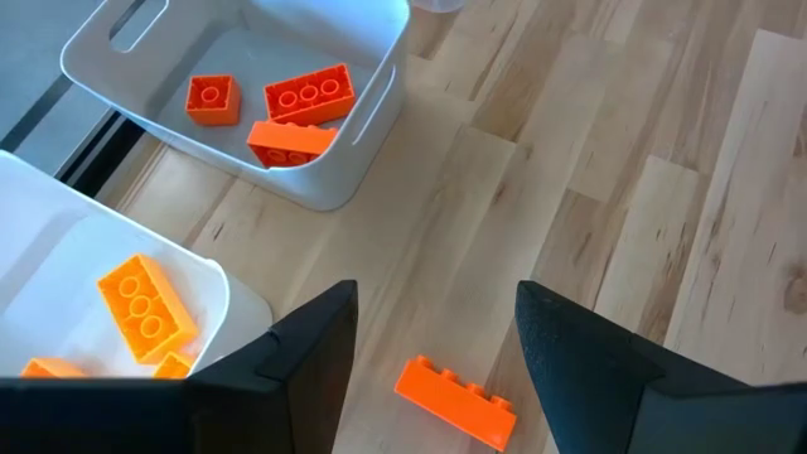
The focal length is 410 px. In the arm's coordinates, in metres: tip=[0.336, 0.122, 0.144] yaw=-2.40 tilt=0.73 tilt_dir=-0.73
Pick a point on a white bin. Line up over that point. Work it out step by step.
White bin: at (265, 42)
Going straight down, the gripper lands at: (445, 354)
Offset right in the image ≈ -0.142 m
Offset up in the image ≈ 0.252 m
Image right, in the arm's axes = (cos(yaw), sin(yaw)) = (cos(-2.40), sin(-2.40)) = (-0.737, -0.675)
Image up, in the arm's axes = (-sin(yaw), cos(yaw)) = (0.675, -0.737)
Move = offset right × image right + offset up × image up = -0.142 × (-0.737, -0.675) + 0.252 × (0.675, -0.737) = (0.275, -0.090) m
New position = tip + move = (0.336, 0.122) + (0.275, -0.090) = (0.611, 0.032) m
Distance to move = √(0.275² + (-0.090)²) = 0.289 m
Lined up before the move (within 0.02 m)? 0.289 ≥ 0.02, so no
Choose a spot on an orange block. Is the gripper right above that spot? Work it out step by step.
Orange block: at (433, 389)
Going straight down, the gripper lands at: (445, 354)
Offset right in the image ≈ -0.007 m
Offset up in the image ≈ -0.021 m
Image right, in the arm's axes = (cos(yaw), sin(yaw)) = (cos(-2.40), sin(-2.40)) = (-0.737, -0.675)
Image up, in the arm's axes = (-sin(yaw), cos(yaw)) = (0.675, -0.737)
Move = offset right × image right + offset up × image up = -0.007 × (-0.737, -0.675) + (-0.021) × (0.675, -0.737) = (-0.009, 0.020) m
New position = tip + move = (0.336, 0.122) + (-0.009, 0.020) = (0.327, 0.142) m
Distance to move = √((-0.009)² + 0.020²) = 0.022 m
Lined up (within 0.02 m)? 0.022 ≥ 0.02, so no
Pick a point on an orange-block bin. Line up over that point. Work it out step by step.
Orange-block bin: at (309, 100)
Going straight down, the gripper lands at: (445, 354)
Offset right in the image ≈ -0.091 m
Offset up in the image ≈ 0.174 m
Image right, in the arm's axes = (cos(yaw), sin(yaw)) = (cos(-2.40), sin(-2.40)) = (-0.737, -0.675)
Image up, in the arm's axes = (-sin(yaw), cos(yaw)) = (0.675, -0.737)
Move = offset right × image right + offset up × image up = -0.091 × (-0.737, -0.675) + 0.174 × (0.675, -0.737) = (0.185, -0.067) m
New position = tip + move = (0.336, 0.122) + (0.185, -0.067) = (0.521, 0.055) m
Distance to move = √(0.185² + (-0.067)²) = 0.197 m
Lined up before the move (within 0.02 m)? 0.197 ≥ 0.02, so no
